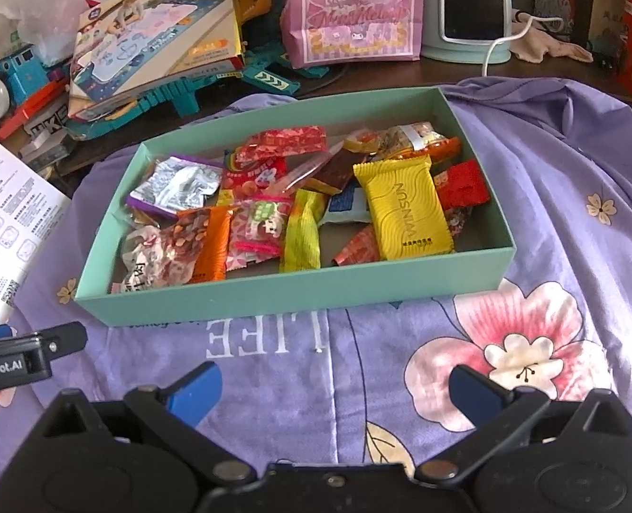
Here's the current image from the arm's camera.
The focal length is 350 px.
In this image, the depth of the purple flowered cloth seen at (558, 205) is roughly 12 inches.
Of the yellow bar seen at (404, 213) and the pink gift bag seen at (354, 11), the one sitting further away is the pink gift bag.
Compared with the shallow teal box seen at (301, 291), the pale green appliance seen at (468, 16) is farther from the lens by 6 inches.
